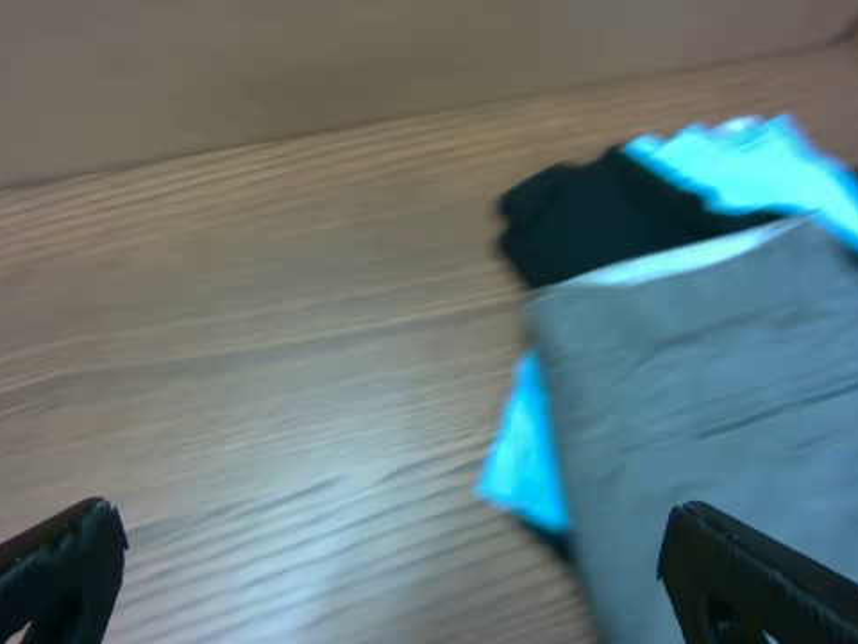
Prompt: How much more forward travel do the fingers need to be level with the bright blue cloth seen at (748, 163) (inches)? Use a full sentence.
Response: The forward distance from the fingertips along the gripper's axis to the bright blue cloth seen at (748, 163) is 13.2 inches.

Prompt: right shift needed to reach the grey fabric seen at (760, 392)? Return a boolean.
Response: True

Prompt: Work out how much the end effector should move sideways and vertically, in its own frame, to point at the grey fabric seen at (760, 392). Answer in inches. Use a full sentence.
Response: The alignment correction needed for the grey fabric seen at (760, 392) in the gripper's frame is 8.1 inches to the right and 3.9 inches down.

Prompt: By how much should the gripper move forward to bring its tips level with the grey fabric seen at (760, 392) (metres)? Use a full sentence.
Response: The along-axis distance from the fingertips to the grey fabric seen at (760, 392) works out to 0.206 metres.

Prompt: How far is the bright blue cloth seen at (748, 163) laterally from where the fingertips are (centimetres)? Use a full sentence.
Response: I need to move sideways to line up with the bright blue cloth seen at (748, 163), and the move is 24.4 centimetres to the right.

